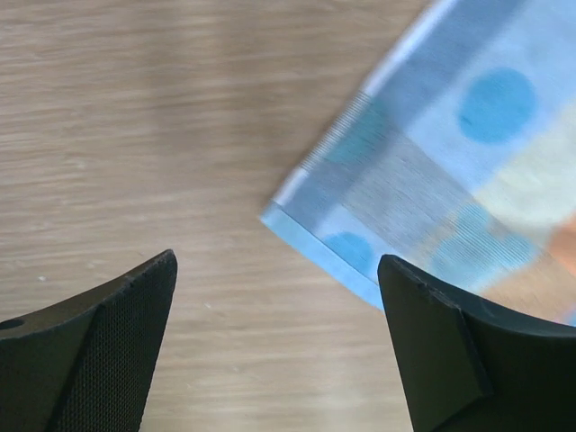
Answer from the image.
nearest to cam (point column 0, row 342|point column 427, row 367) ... point column 0, row 342
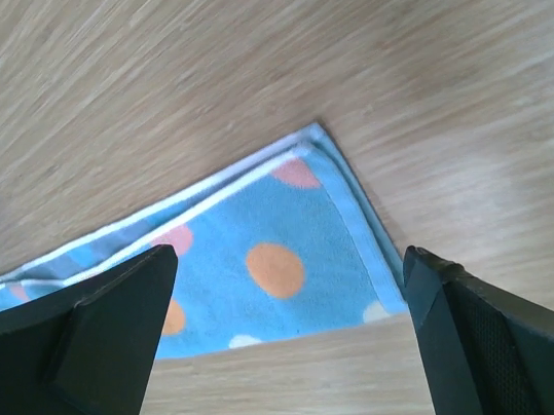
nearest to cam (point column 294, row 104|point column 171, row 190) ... point column 294, row 104
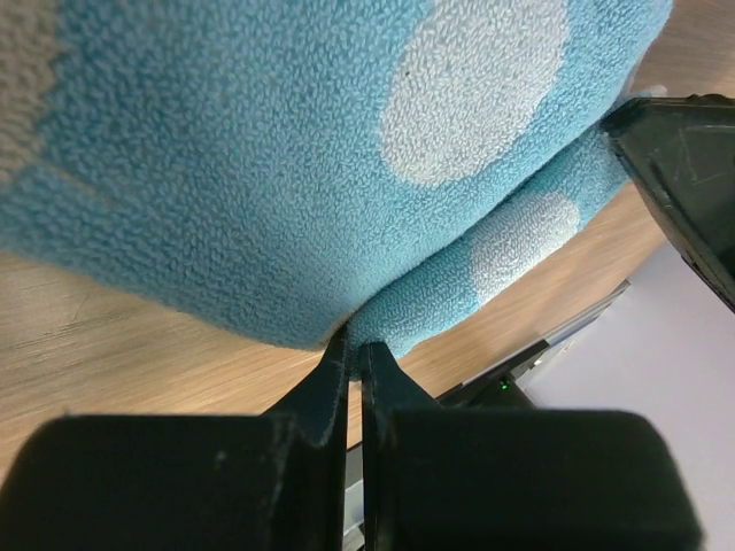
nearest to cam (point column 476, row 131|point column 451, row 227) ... point column 476, row 131
